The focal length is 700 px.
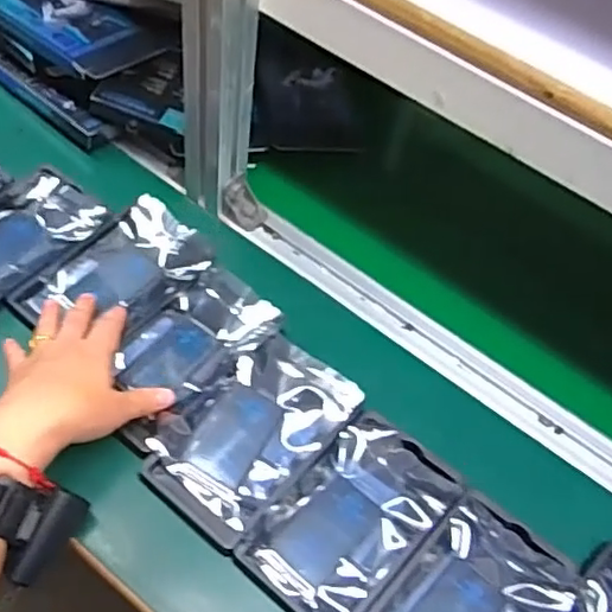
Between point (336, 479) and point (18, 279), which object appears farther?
point (18, 279)

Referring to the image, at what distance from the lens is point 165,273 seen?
0.587 m

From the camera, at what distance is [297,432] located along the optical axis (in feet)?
1.715

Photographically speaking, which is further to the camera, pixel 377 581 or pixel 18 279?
pixel 18 279

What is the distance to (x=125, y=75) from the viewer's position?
662 mm

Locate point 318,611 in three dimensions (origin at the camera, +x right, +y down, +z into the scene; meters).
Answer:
(0.009, 0.205, 0.447)

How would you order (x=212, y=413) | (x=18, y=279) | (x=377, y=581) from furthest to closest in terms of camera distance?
(x=18, y=279), (x=212, y=413), (x=377, y=581)

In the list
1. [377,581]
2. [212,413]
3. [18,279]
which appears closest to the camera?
[377,581]

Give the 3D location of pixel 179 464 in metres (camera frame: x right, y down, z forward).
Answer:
(-0.093, 0.115, 0.491)

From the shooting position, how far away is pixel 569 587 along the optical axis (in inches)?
18.43

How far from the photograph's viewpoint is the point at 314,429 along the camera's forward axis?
522 mm

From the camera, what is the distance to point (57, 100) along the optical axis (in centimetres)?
68.0

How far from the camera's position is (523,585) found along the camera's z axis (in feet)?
1.553

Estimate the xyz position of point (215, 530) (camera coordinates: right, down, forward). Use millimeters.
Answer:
(-64, 158, 470)

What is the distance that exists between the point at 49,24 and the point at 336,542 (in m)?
0.525

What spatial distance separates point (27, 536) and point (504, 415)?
1.258 ft

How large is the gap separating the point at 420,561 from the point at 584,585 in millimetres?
112

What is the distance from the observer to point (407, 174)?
75.2 cm

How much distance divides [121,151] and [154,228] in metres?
0.113

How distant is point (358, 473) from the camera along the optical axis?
20.11 inches

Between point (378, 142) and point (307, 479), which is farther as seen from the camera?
point (378, 142)

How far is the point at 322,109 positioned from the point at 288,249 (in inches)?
6.59

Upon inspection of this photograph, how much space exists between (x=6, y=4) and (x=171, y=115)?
198 mm
